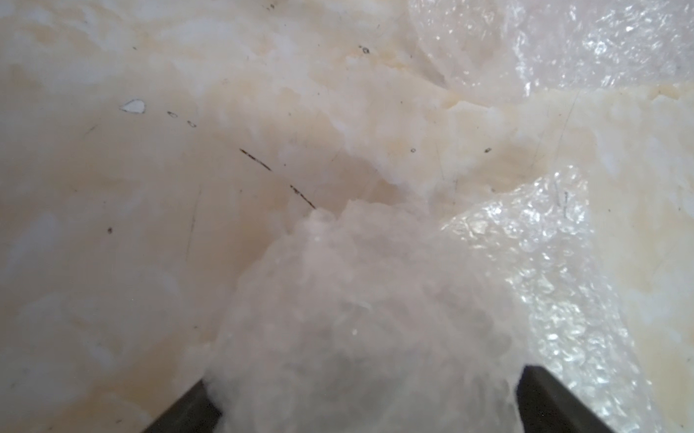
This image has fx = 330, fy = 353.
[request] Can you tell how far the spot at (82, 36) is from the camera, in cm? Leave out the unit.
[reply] 13.1
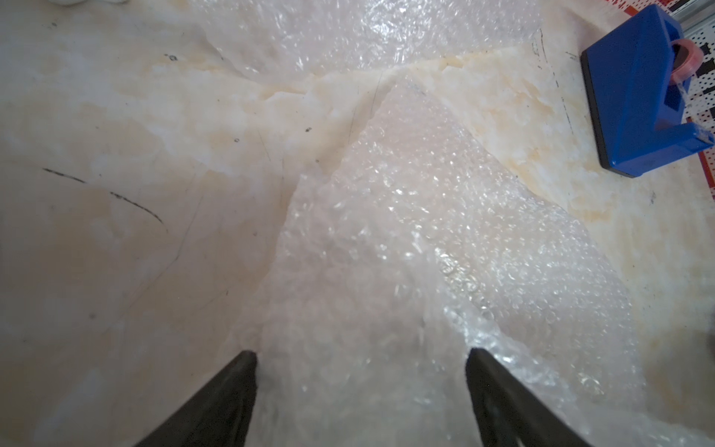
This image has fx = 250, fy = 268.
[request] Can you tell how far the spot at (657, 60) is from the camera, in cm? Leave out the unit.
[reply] 24.9
